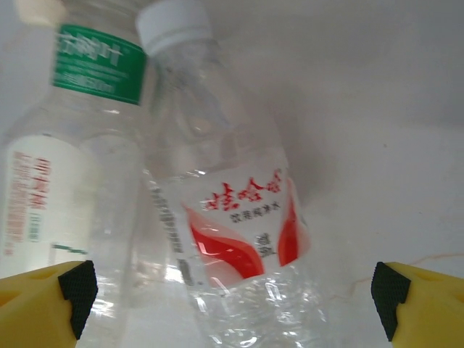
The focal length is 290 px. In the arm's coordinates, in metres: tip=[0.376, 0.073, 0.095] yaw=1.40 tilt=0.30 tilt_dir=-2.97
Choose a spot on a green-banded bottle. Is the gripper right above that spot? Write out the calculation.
Green-banded bottle: pixel (51, 196)
Where the gripper would land: (239, 252)
Gap right in the image ≈ -0.078 m
Gap up in the image ≈ 0.019 m
Image right, in the arm's axes = (cos(yaw), sin(yaw)) = (cos(1.40), sin(1.40)) = (0.170, 0.985)
Image up, in the arm's axes = (-sin(yaw), cos(yaw)) = (-0.985, 0.170)
Move = gap right · image right + gap up · image up = -0.078 · (0.170, 0.985) + 0.019 · (-0.985, 0.170) = (-0.032, -0.074) m
Goal = tip + move = (0.376, 0.073) + (-0.032, -0.074) = (0.344, -0.001) m
Length of the move = √((-0.032)² + (-0.074)²) = 0.081 m
Lined up (within 0.02 m)? 0.081 ≥ 0.02, so no
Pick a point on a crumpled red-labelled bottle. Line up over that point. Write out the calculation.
Crumpled red-labelled bottle: pixel (240, 217)
Where the gripper would land: (239, 252)
Gap right in the image ≈ 0.000 m
Gap up in the image ≈ 0.014 m
Image right, in the arm's axes = (cos(yaw), sin(yaw)) = (cos(1.40), sin(1.40)) = (0.170, 0.985)
Image up, in the arm's axes = (-sin(yaw), cos(yaw)) = (-0.985, 0.170)
Move = gap right · image right + gap up · image up = 0.000 · (0.170, 0.985) + 0.014 · (-0.985, 0.170) = (-0.014, 0.002) m
Goal = tip + move = (0.376, 0.073) + (-0.014, 0.002) = (0.362, 0.075) m
Length of the move = √((-0.014)² + 0.002²) = 0.014 m
Already lined up (within 0.02 m)? 0.014 < 0.02, so yes
